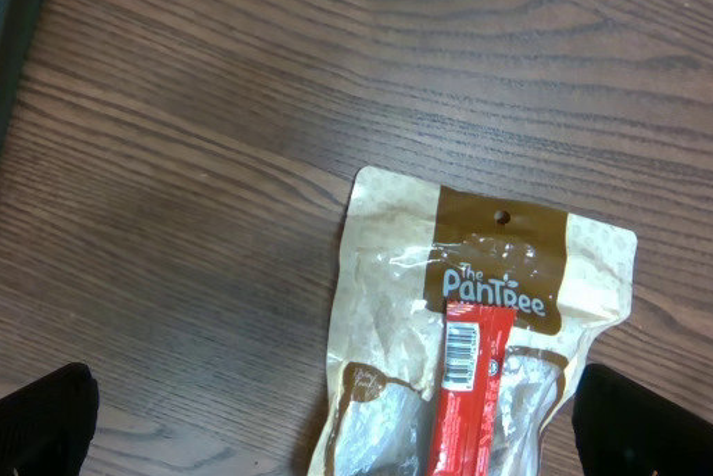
The off-center distance of the red packet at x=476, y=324 from the gripper centerline is 7.1 centimeters to the right.
From the lens, the red packet is about 21.3 centimeters away.
